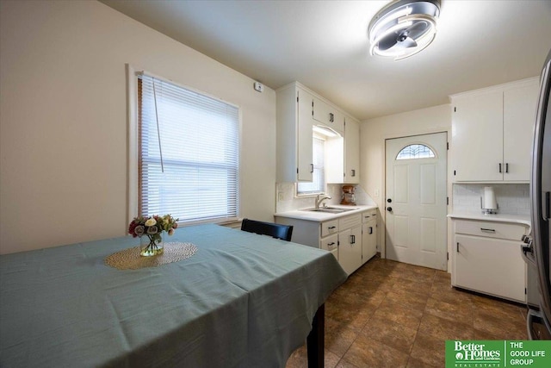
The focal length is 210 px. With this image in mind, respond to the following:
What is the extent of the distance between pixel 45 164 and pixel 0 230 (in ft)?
1.30

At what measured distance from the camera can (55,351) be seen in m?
0.46

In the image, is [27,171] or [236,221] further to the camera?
[236,221]

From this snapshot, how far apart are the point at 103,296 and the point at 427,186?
3.87 m

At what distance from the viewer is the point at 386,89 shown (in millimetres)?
2625

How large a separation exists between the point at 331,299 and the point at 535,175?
2044mm

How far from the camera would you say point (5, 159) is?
44.6 inches

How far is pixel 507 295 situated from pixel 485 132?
1.82 m

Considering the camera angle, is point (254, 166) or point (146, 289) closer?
point (146, 289)

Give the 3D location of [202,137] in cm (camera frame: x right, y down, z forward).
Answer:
(-68, -44, 198)

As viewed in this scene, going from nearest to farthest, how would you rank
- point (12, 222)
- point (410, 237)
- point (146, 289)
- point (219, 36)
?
point (146, 289)
point (12, 222)
point (219, 36)
point (410, 237)

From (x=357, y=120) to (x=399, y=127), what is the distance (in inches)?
27.6

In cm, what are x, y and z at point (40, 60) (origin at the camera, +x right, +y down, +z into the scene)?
(-137, -72, 123)

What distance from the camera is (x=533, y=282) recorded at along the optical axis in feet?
6.83

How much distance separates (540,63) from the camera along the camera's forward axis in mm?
2010

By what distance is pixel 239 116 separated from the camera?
7.44 feet

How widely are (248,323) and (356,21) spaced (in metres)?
1.96

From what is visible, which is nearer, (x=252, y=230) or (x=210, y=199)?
(x=252, y=230)

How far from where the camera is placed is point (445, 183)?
3.11m

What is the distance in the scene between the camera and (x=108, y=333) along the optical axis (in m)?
0.53

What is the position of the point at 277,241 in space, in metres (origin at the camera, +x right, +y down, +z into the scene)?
(0.01, 0.38, 1.38)

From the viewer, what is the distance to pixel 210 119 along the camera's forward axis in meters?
2.03

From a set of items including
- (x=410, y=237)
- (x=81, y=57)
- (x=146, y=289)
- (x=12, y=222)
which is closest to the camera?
(x=146, y=289)
